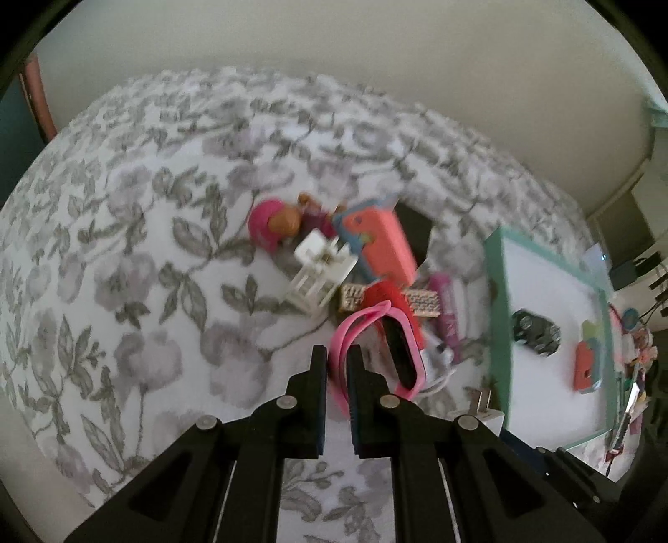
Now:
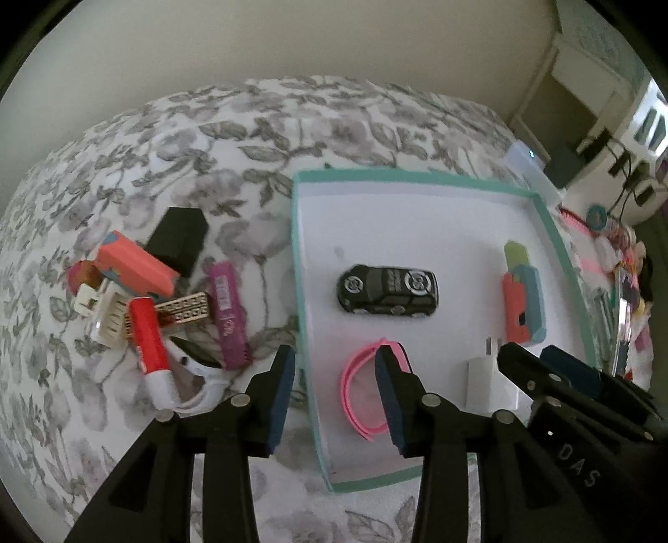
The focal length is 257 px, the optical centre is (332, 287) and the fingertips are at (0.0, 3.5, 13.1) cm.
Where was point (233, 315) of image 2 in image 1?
[454, 321]
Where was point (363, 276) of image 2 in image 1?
[531, 319]
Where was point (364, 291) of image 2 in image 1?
[530, 329]
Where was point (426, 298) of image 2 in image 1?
[556, 344]
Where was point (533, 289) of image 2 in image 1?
[598, 356]
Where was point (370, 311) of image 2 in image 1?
[526, 343]
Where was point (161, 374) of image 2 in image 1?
[425, 354]
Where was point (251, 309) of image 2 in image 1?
[459, 319]
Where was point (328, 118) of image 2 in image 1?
[495, 179]
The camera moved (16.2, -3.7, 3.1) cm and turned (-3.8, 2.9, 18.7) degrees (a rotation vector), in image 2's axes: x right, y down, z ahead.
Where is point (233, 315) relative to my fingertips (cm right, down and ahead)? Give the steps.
In image 1: (454, 321)
Lens distortion: too large to triangulate
Depth ≈ 16.9 cm
Right of the camera ≈ -7.0 cm
Down from the camera ≈ 2.0 cm
From the fingertips = (right, down, depth) − fingertips = (-7.0, 2.0, 16.9) − (0.0, 3.5, 13.1) = (-7.0, -1.5, 3.8) cm
Between the fingers? no
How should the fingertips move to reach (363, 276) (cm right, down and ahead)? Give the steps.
In image 1: (531, 319)
Lens distortion: too large to triangulate
Depth ≈ 17.5 cm
Right of the camera = (x − centre x) × depth ÷ focal length = (363 − 332) × 17.5 ÷ 257 = 2.1 cm
Down from the camera = (y − centre y) × depth ÷ focal length = (276 − 287) × 17.5 ÷ 257 = -0.7 cm
From the fingertips = (right, down, depth) − fingertips = (2.1, -0.7, 17.5) − (0.0, 3.5, 13.1) = (2.1, -4.2, 4.4) cm
Between the fingers? no
